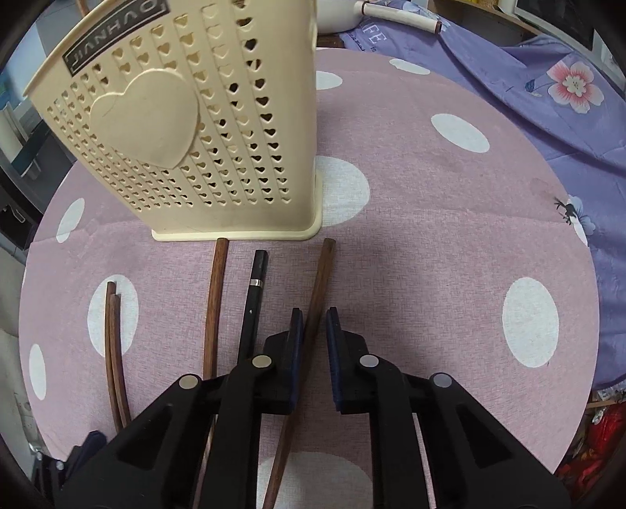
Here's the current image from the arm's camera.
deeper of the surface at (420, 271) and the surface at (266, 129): the surface at (420, 271)
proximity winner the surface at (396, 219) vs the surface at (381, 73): the surface at (396, 219)
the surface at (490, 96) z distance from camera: 12.8 in
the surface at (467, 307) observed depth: 4.9 in
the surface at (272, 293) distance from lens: 5.4 in
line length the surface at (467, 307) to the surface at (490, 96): 20.0 in
